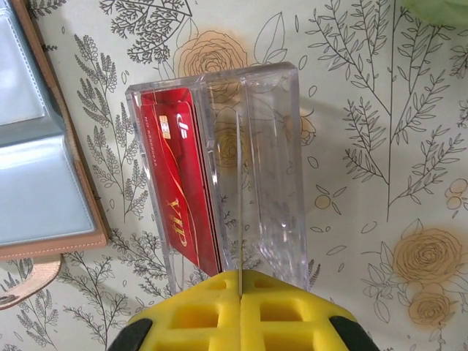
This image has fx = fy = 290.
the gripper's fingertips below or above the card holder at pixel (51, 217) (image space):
below
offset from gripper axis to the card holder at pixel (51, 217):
11.6 centimeters to the left; 2.7 centimeters down
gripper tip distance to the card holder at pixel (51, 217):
14.3 centimeters
